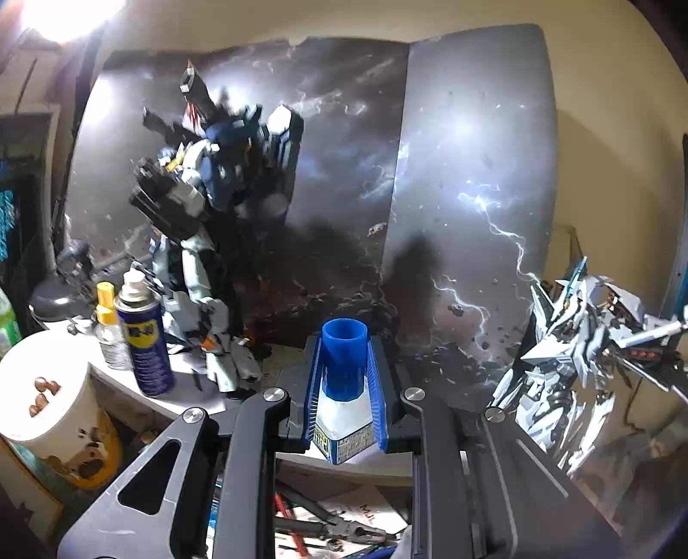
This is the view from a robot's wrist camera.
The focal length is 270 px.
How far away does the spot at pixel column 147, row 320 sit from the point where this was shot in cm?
17 cm
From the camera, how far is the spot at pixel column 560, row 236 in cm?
15 cm
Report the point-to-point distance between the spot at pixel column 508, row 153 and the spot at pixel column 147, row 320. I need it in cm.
32 cm
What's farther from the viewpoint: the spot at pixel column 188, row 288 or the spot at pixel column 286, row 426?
the spot at pixel column 188, row 288
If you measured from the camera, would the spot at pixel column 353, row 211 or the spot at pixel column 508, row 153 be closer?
the spot at pixel column 508, row 153
